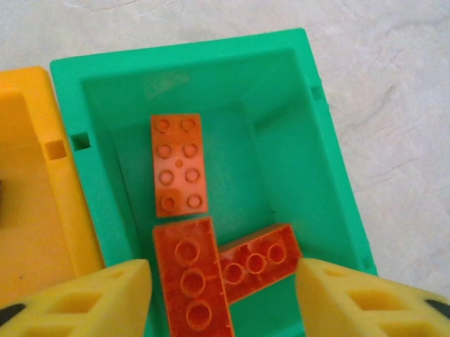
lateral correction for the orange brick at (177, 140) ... left: 2.8 cm
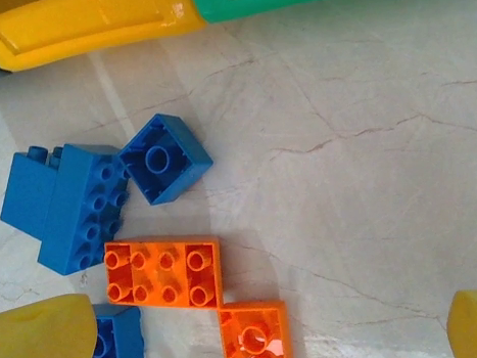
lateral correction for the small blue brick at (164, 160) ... left: 5.0 cm
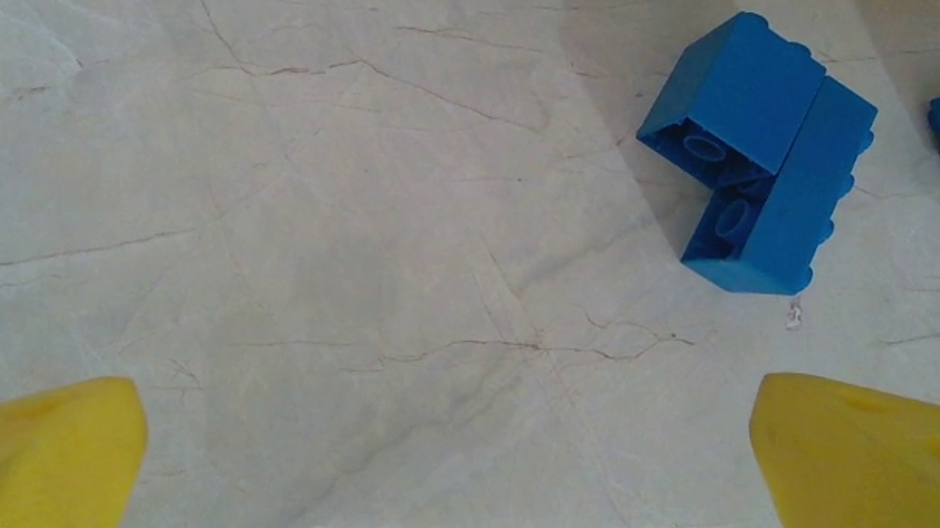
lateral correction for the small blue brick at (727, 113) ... right: 8.0 cm
